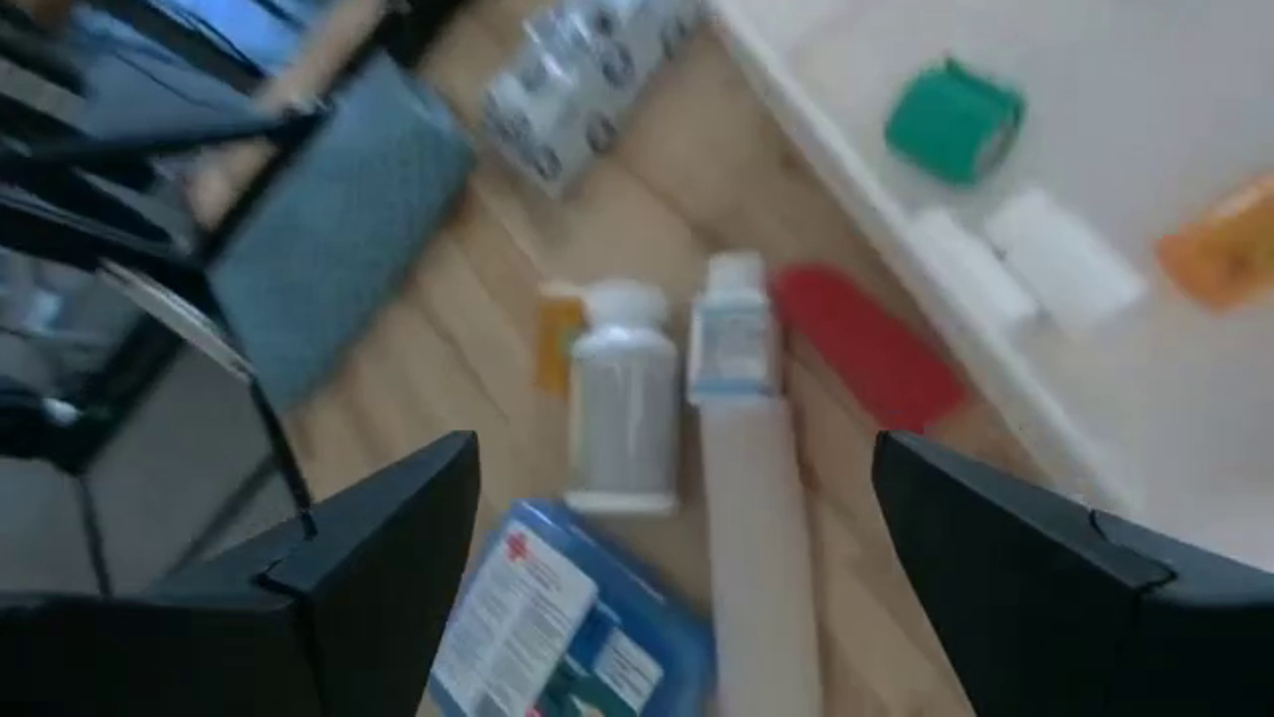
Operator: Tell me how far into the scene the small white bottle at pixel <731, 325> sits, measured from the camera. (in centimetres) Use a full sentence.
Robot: The depth of the small white bottle at pixel <731, 325> is 36.2 cm.
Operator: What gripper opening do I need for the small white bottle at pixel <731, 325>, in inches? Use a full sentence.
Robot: In reality, the small white bottle at pixel <731, 325> is 1.9 in wide.
